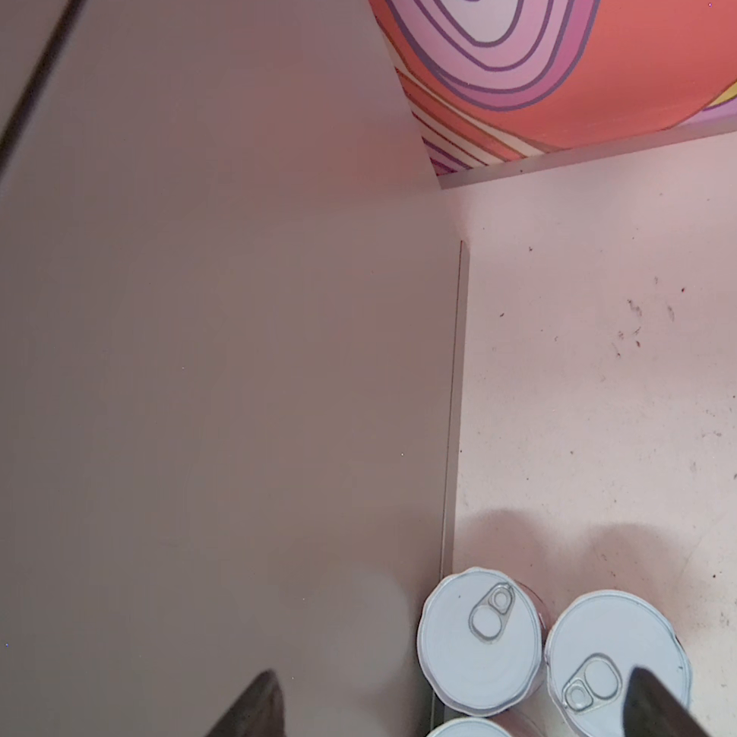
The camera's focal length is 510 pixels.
TCP to the can near (612, 634) along tool axis (millimetres)	135
L/R offset to the can near (612, 634) (millimetres)	95 right
